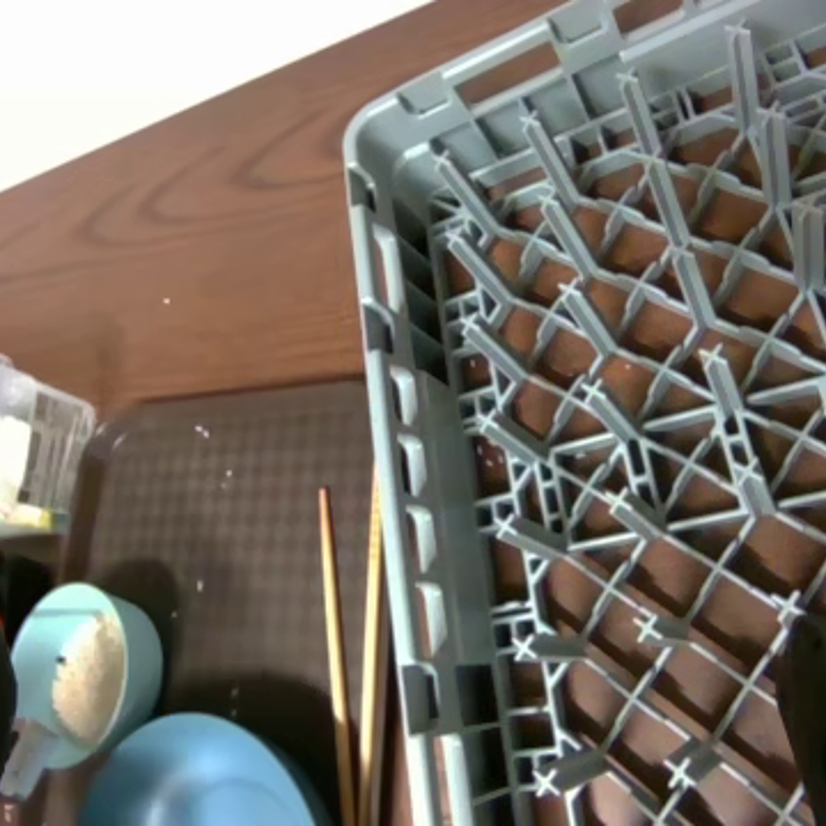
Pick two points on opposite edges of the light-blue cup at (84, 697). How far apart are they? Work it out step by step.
Actual size ≈ 11.9 cm
Opposite edges: (80, 763), (92, 586)
Size in pixels = √((92 − 80)² + (763 − 586)²) = 177 px
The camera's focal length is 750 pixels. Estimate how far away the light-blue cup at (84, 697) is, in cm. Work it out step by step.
Distance from the camera = focal length × actual size / size in pixels = 750 × 11.9 / 177 = 50.4 cm
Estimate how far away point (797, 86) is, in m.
0.408
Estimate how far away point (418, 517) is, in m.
0.385
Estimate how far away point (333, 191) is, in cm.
58.5
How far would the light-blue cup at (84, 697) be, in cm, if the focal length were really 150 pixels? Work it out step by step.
Distance from the camera = focal length × actual size / size in pixels = 150 × 11.9 / 177 = 10.1 cm
